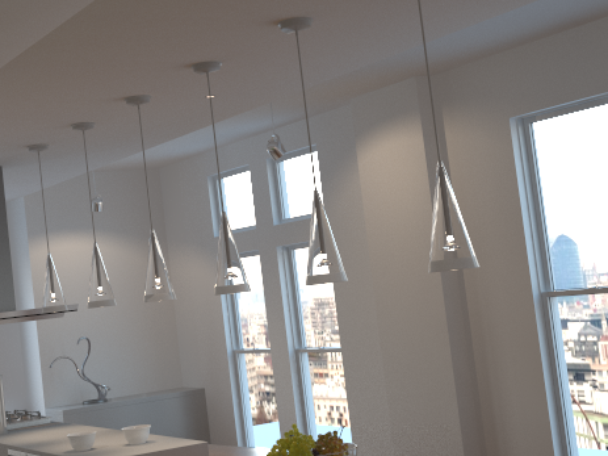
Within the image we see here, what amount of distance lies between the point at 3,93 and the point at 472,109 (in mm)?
2968

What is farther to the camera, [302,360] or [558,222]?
[302,360]

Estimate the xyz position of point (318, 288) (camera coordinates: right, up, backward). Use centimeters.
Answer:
(10, -44, -865)

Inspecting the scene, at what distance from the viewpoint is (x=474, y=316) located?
23.1ft

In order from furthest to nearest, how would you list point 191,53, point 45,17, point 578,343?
1. point 578,343
2. point 191,53
3. point 45,17

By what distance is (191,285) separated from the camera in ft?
33.2

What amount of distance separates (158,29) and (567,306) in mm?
3243

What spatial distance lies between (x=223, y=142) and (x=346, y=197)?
1.53 meters

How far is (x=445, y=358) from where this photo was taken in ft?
23.3

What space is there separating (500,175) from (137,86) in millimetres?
2417

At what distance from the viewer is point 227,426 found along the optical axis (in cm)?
975

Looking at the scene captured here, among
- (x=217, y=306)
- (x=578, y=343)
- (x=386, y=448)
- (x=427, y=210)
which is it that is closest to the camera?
(x=578, y=343)

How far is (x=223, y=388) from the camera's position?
9753 millimetres

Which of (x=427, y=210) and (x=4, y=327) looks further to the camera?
(x=4, y=327)

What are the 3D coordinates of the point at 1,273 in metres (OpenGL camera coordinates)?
(-1.96, -0.30, -7.45)

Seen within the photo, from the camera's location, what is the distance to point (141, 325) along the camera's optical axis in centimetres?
1024

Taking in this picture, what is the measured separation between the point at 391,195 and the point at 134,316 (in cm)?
360

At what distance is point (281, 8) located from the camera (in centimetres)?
414

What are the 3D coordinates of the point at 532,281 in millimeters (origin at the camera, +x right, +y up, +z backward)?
(1267, -298, -6636)

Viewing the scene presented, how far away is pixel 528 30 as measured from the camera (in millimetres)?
6132

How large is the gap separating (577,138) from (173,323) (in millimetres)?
4971

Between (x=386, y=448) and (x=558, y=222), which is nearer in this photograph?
(x=558, y=222)

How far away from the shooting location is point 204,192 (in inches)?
386
